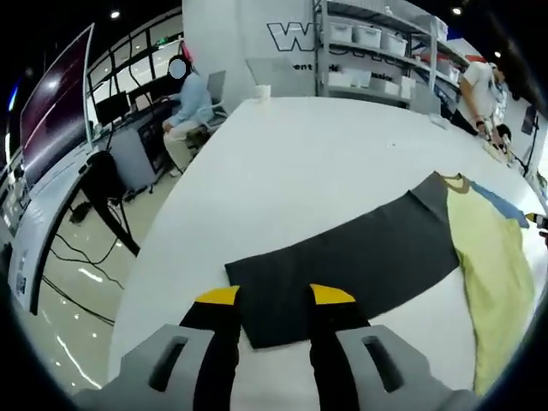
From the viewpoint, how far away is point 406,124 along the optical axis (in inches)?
21.11

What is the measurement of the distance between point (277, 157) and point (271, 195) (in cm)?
11.3

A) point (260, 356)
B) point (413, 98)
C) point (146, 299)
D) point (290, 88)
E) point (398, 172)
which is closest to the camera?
point (260, 356)

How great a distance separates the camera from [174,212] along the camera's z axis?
0.247 metres

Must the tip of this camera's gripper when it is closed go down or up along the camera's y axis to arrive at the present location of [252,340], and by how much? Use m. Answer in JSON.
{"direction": "down", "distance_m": 0.066}

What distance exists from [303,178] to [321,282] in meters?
0.171

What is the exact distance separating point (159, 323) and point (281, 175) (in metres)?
0.273

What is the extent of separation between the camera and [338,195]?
25.2 cm

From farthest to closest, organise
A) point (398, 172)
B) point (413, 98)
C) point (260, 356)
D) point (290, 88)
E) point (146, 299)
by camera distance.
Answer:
point (413, 98) → point (290, 88) → point (398, 172) → point (146, 299) → point (260, 356)

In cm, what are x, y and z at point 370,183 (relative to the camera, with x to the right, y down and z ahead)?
(15.2, -3.5, 26.9)

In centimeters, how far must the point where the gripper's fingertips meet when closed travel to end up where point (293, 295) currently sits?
4.7

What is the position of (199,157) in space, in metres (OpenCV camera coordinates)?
(-0.176, -0.109, 0.375)

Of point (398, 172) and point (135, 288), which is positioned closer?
point (135, 288)

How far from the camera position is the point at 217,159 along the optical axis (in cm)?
35.5

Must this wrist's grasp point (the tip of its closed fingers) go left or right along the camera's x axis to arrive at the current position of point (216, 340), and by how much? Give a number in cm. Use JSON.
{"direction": "left", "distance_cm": 2.2}

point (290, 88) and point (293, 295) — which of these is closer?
point (293, 295)

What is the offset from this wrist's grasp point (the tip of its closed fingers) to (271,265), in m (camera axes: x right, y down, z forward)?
(-0.004, 0.011, 0.055)

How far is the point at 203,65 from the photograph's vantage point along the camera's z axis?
5.409ft

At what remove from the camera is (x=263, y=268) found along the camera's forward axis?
17.7 centimetres

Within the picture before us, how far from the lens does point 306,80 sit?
2.016m

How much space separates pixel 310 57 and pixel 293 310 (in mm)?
2671

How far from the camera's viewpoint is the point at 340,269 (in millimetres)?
170

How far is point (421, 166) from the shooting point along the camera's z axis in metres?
0.309

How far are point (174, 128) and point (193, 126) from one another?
20.2cm

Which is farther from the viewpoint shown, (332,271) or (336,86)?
(336,86)

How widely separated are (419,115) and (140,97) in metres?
2.662

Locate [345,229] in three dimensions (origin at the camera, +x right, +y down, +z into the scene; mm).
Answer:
(81, 30, 207)
